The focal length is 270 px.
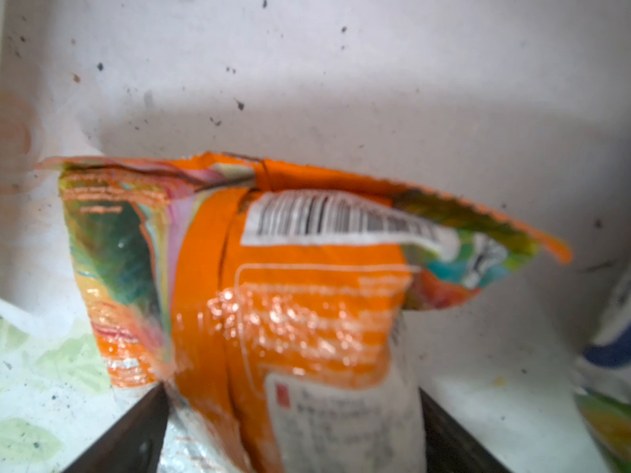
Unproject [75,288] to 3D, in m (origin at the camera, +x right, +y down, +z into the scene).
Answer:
(-0.103, 0.021, 0.101)

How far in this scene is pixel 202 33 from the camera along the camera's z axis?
8.6cm

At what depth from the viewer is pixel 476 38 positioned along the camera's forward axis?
8.8 centimetres

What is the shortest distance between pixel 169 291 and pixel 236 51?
74 mm

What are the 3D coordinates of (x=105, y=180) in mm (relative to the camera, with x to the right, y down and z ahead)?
(-55, -14, 64)

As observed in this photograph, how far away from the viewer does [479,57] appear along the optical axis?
89 mm

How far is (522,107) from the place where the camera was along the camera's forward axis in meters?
0.092

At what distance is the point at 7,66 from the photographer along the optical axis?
0.282ft

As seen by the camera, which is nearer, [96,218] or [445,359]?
[96,218]

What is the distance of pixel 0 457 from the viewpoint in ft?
0.384

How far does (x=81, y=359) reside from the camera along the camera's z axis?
0.107 metres

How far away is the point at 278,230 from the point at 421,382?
3.57 inches

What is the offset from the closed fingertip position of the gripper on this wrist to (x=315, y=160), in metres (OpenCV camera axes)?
(0.012, -0.079, 0.003)

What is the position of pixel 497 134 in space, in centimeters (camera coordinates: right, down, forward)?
(5.7, -3.0, 9.3)

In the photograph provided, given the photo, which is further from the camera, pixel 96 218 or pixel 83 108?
pixel 83 108

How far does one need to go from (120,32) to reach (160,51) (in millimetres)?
15

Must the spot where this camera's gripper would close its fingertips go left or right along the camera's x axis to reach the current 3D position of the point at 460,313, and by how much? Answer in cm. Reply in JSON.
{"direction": "right", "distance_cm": 6.5}

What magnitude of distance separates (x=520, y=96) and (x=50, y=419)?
0.232 metres

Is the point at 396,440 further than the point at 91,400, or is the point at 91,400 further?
the point at 91,400

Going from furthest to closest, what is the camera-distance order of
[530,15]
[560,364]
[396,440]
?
[560,364] → [530,15] → [396,440]

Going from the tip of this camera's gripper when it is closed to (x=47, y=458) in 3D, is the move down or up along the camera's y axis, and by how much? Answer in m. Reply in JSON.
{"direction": "down", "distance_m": 0.054}

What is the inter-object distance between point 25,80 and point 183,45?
0.201ft

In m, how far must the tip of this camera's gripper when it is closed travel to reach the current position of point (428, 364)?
0.059

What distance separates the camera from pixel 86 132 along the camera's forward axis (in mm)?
90

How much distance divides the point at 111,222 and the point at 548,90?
130 millimetres

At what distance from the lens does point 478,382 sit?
0.109 metres

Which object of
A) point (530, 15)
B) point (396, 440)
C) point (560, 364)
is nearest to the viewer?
point (396, 440)
